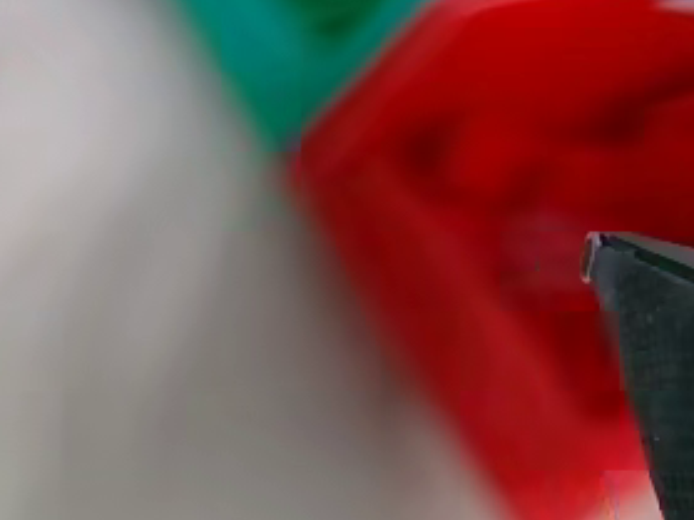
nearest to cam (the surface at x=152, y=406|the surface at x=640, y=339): surface at x=640, y=339
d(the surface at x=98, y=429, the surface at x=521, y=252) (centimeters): 11.9
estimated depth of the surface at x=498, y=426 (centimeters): 23.6
